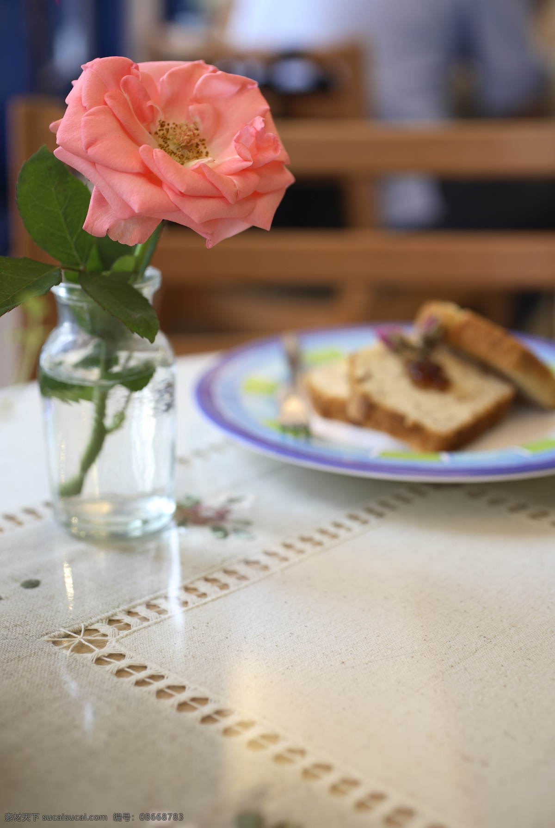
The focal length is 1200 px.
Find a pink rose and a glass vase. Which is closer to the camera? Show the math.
Pink rose: at (171, 148), depth: about 44.6 cm
Glass vase: at (108, 419), depth: about 50.2 cm
Compare the depths: 44.6 < 50.2
Answer: pink rose
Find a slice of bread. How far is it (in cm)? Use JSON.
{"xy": [424, 406], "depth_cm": 63.4}
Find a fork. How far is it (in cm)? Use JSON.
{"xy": [293, 388], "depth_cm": 66.4}
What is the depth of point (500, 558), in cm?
50.8
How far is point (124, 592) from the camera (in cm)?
47.9
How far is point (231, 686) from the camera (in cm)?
42.8
